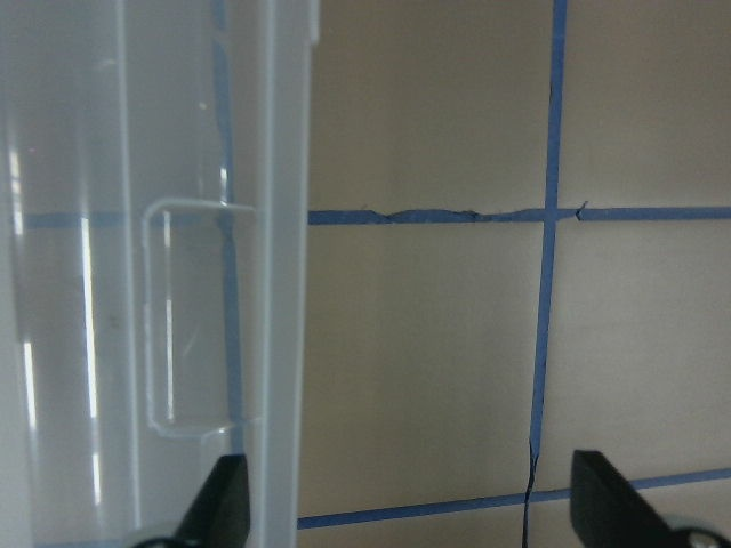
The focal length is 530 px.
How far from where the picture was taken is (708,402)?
0.46 m

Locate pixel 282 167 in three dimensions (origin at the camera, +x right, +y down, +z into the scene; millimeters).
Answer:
(-61, -71, 362)

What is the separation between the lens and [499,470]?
43.7cm

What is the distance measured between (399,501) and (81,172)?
337 mm

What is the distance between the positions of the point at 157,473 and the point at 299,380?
0.12 metres

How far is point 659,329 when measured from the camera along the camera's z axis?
439mm

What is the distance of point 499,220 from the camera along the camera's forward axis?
1.300 ft

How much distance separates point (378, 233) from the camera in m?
0.38

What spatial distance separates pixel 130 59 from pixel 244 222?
0.12 meters

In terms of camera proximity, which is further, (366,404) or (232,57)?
(366,404)

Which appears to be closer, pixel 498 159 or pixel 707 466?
pixel 498 159

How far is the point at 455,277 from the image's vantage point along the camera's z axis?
398 mm

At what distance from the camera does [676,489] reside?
473 mm

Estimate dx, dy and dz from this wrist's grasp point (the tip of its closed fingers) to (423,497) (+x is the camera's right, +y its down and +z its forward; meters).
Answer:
(0.030, 0.124, 0.269)

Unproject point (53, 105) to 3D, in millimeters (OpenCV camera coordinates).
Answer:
(-201, -104, 330)

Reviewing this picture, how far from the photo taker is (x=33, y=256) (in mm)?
345

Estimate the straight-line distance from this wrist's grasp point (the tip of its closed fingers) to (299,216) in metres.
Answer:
0.24

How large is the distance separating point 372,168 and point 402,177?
0.074 feet

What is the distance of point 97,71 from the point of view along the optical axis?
0.33 meters

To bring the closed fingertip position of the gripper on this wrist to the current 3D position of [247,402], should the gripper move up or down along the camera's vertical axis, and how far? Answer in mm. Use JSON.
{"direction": "down", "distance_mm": 37}

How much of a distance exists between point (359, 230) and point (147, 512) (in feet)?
0.86

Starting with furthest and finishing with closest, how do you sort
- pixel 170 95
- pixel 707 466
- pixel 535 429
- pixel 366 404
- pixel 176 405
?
pixel 707 466, pixel 535 429, pixel 366 404, pixel 176 405, pixel 170 95

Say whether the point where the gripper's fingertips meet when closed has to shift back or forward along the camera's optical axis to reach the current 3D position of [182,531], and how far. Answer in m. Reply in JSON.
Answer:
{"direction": "back", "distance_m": 0.050}

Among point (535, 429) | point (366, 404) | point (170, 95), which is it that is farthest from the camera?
point (535, 429)

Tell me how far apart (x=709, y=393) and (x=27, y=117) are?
1.856 ft

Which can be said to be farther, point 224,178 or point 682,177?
point 682,177

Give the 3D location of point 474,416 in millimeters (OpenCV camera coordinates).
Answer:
(82, 117, 423)
